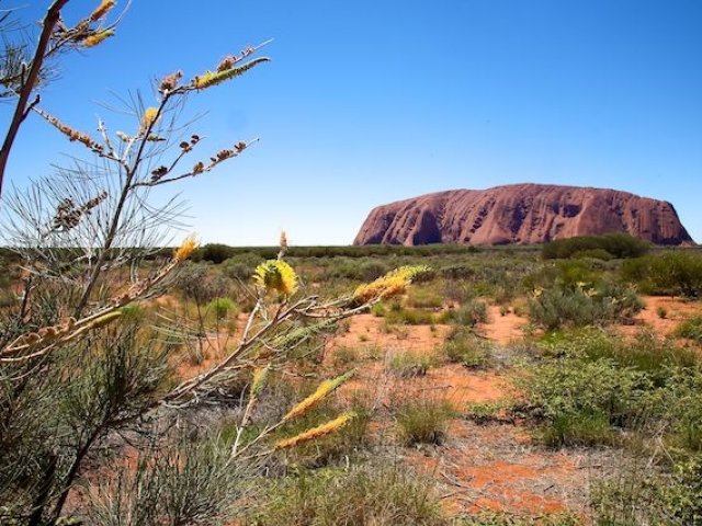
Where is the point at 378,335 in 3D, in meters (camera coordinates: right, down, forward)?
(0.59, 1.55, 10.74)

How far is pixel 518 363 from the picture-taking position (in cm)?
621

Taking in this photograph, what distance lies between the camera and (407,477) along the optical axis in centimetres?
336

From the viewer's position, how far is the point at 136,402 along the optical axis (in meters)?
2.30

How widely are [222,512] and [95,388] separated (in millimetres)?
748

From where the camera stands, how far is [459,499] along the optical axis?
365cm

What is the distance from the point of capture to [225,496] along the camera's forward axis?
81.5 inches

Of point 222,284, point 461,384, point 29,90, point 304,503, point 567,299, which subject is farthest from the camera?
point 222,284

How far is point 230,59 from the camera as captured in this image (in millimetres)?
1317

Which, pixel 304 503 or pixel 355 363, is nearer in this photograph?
pixel 304 503

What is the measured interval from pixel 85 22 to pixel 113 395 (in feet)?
4.94

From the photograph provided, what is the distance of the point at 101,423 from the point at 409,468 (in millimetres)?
2284

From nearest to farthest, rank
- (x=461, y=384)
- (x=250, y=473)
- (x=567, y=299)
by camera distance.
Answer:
(x=250, y=473), (x=461, y=384), (x=567, y=299)

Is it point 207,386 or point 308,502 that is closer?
point 207,386

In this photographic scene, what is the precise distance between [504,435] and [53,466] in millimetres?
4110

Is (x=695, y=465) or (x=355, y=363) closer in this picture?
(x=695, y=465)

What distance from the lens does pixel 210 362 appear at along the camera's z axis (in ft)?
25.5

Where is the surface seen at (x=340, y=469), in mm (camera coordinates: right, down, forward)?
(-76, 1509, 3701)

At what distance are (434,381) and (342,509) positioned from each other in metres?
3.99

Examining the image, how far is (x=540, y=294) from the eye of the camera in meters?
12.3

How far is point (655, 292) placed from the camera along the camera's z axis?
16.0 metres

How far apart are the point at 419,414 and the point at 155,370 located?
2.91 m

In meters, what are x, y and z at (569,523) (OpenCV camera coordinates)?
(1.32, 1.57, 3.06)
